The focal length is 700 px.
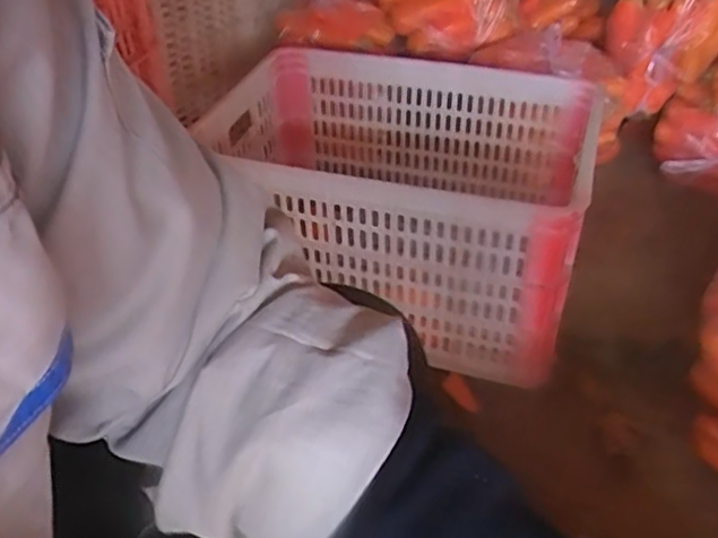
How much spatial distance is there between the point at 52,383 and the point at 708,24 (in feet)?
4.193

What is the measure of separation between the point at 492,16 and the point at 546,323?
0.727 m

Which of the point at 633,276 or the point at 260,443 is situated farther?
the point at 633,276

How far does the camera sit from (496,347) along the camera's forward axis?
3.008ft

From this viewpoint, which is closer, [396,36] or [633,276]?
[633,276]

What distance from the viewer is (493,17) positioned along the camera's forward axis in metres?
1.331

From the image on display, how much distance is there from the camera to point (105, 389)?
26.6 cm

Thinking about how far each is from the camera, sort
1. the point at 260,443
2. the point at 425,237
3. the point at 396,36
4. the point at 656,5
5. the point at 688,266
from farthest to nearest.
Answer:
the point at 396,36 → the point at 656,5 → the point at 688,266 → the point at 425,237 → the point at 260,443

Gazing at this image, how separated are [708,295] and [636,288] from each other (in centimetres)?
31.5

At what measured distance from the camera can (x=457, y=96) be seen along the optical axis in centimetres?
107.8

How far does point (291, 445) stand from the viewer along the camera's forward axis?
0.866 ft

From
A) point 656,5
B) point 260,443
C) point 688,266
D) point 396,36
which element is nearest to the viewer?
point 260,443

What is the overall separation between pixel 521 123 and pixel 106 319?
37.96 inches

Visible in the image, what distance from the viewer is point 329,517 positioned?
26.8cm

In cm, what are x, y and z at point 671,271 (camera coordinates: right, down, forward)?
(45.9, 0.4, 103.3)

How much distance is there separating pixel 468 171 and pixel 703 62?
1.628ft

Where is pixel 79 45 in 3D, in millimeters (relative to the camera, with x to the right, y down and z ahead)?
(-79, -63, 199)

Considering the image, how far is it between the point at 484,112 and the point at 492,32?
29.2 cm

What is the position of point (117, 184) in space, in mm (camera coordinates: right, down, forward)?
(-74, -26, 214)

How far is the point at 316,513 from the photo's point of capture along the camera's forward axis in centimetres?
26.9

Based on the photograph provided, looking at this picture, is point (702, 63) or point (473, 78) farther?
point (702, 63)

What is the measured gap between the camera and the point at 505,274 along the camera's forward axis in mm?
830

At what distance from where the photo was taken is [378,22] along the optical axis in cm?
138.7
